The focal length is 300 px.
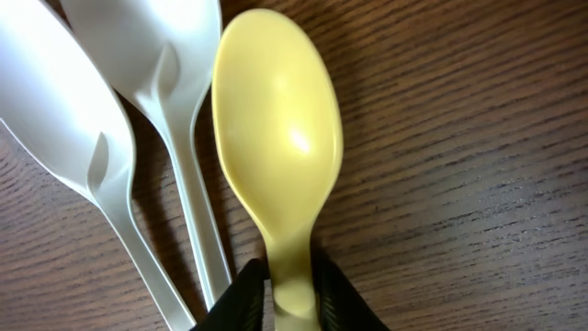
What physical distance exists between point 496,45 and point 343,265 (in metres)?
0.076

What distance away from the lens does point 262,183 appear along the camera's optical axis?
87 mm

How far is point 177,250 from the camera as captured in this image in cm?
10.0

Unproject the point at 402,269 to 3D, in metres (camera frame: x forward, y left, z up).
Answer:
(0.097, -0.036, -0.034)

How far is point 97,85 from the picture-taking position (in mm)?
83

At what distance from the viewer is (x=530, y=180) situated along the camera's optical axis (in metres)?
0.086

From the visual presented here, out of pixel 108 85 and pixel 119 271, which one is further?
pixel 119 271

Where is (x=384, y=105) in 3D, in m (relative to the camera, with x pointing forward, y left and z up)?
(0.082, -0.026, 0.016)

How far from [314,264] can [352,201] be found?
25 mm

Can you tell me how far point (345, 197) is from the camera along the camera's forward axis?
90 mm

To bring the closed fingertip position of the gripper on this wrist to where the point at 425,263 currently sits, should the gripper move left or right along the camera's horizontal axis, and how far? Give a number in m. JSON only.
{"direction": "right", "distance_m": 0.043}

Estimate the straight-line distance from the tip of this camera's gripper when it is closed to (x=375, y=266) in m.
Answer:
0.028

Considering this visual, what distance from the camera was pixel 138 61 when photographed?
8.2 cm

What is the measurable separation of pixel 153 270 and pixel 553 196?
0.423 feet

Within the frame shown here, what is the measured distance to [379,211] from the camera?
9.1cm

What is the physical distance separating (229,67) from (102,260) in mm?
81

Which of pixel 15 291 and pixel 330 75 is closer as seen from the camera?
pixel 330 75

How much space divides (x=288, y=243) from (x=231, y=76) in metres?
0.051

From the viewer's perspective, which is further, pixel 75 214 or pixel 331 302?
pixel 75 214

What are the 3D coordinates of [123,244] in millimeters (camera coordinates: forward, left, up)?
(101, 57, -27)

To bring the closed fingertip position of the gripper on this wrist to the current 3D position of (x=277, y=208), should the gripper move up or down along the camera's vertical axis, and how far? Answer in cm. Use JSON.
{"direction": "up", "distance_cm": 2.2}

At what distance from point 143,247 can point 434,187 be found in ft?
0.314

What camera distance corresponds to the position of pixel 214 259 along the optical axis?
9.9 centimetres

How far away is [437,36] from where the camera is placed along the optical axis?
0.076m

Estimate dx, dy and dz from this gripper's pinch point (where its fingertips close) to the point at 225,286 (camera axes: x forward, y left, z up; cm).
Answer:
(0.7, 2.2, -0.7)
